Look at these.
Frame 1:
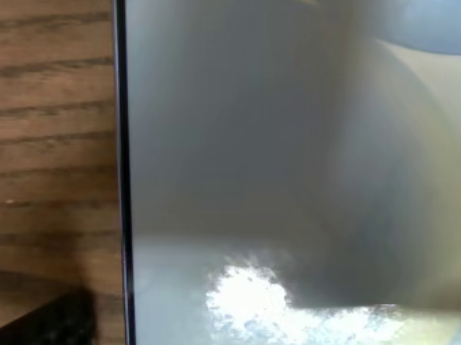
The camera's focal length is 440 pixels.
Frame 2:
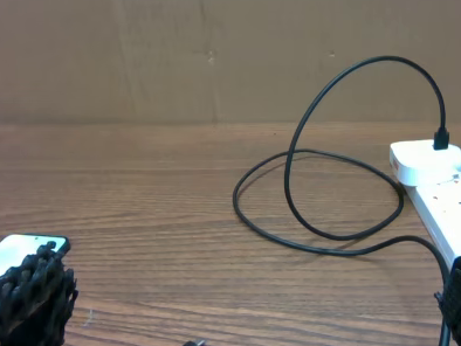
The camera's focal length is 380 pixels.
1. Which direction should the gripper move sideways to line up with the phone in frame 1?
Right.
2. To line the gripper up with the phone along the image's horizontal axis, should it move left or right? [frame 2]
Left.
